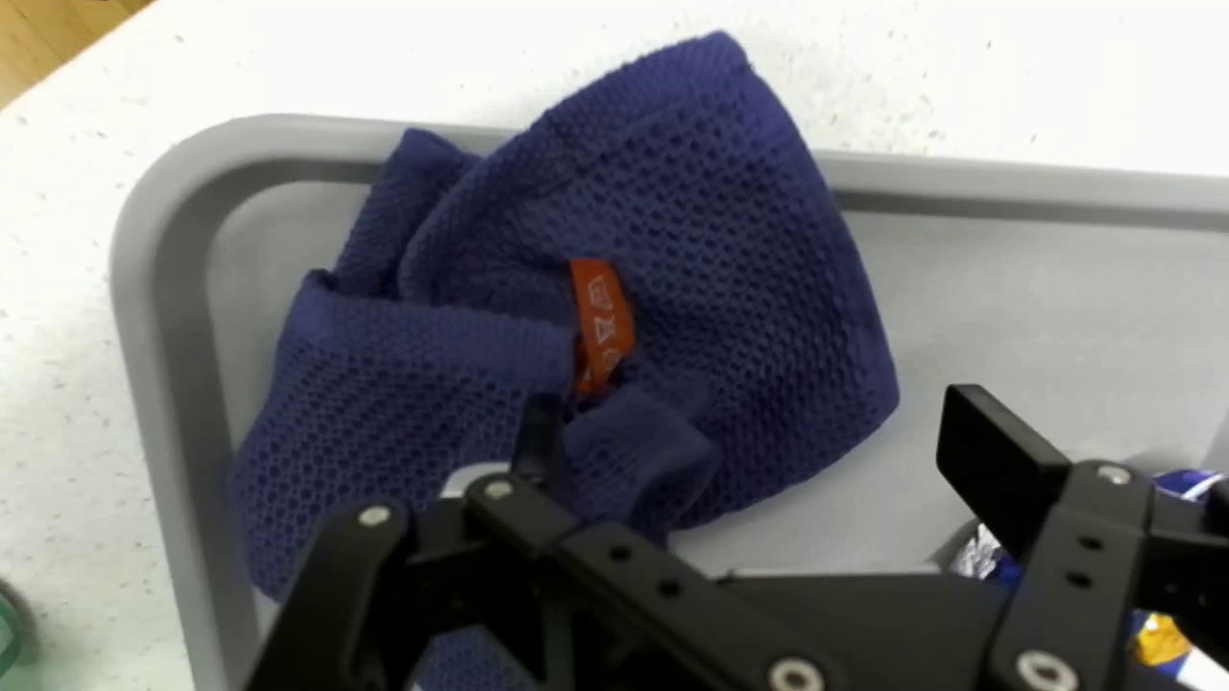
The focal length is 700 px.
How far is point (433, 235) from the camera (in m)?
0.194
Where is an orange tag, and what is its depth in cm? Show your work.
Pixel: (604, 321)
Edges: (601, 260), (605, 389)
Span in the image = sqrt((605 - 601)^2 + (389 - 260)^2) = 129 px
Physical span: about 3.8 cm
Depth = focal length * physical span / span in the image = 700 * 3.8 / 129 = 20.6 cm
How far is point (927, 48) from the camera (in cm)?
21.4
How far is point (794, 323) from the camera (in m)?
0.205
